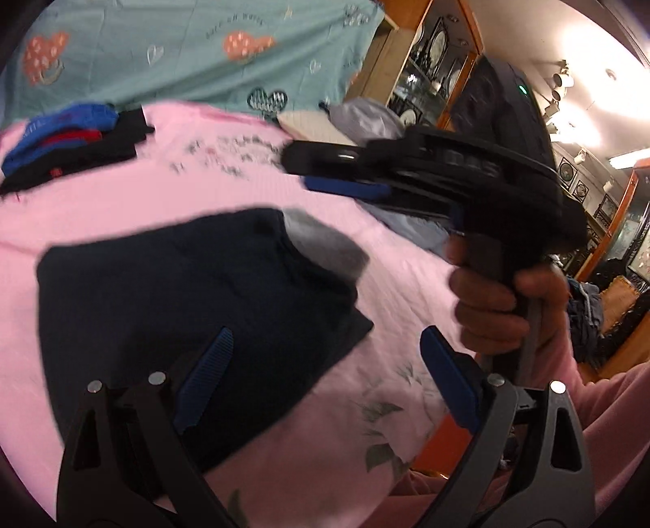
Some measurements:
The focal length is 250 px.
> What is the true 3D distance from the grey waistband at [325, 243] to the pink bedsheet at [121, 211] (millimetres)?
252 mm
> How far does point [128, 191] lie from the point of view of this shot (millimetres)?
253 mm
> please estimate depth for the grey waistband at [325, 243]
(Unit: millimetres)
192 mm
